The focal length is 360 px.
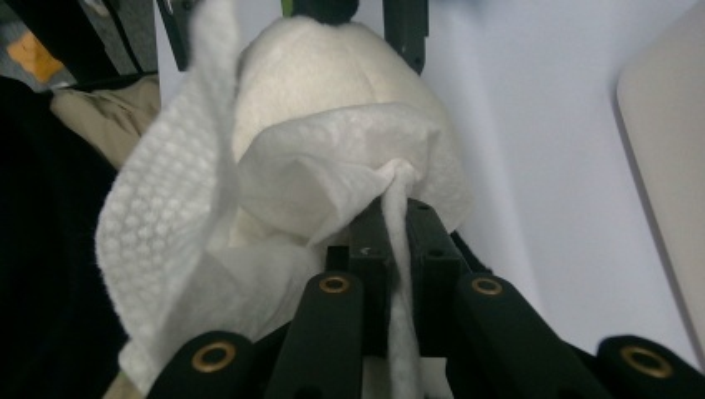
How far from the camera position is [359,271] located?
0.247 feet

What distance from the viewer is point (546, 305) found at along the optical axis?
22.3 cm

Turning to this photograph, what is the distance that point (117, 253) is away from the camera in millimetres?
80

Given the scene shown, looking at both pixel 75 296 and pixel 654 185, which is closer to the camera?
pixel 654 185

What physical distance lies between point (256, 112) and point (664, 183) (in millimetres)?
246

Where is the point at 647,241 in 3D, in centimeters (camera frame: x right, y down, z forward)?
(19.3, 2.8, 23.4)

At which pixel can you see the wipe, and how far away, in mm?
(316, 182), 94 mm

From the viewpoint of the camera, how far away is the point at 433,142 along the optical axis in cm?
11.2

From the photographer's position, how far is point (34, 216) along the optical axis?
0.27 meters

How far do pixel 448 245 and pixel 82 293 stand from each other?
0.30 meters

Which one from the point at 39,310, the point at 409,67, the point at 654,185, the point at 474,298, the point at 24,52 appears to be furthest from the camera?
the point at 24,52

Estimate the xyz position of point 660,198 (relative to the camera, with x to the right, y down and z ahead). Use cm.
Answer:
(19.3, 0.0, 22.4)

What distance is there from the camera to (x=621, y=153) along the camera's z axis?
249mm

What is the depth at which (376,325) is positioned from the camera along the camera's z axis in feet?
0.25

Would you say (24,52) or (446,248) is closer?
(446,248)

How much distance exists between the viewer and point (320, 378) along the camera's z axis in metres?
0.05

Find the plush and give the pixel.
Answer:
(323, 75)

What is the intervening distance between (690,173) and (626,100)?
0.215ft
